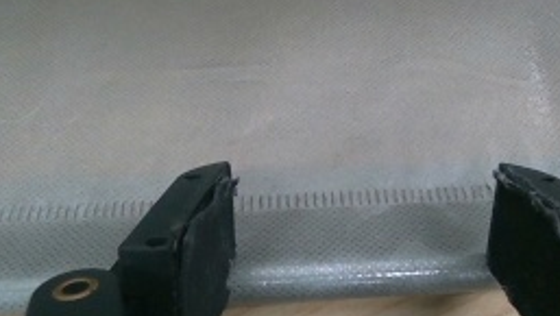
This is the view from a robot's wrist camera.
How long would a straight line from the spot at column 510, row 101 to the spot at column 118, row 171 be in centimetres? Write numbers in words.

Ten centimetres

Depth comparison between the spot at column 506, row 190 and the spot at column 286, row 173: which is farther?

The spot at column 286, row 173

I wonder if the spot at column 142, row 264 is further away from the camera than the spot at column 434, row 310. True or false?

False

